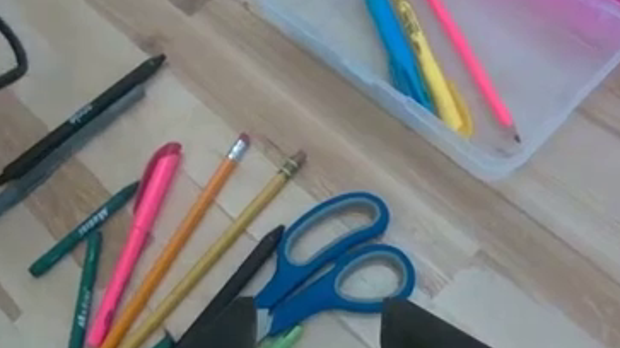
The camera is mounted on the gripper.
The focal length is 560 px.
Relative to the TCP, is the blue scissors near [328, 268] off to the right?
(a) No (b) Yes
b
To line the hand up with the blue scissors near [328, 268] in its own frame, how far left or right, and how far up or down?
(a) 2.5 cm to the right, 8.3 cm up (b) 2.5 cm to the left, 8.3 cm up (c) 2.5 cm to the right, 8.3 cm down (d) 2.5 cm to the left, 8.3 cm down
c
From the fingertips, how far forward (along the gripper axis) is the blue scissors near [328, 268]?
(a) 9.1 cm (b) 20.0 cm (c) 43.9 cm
b
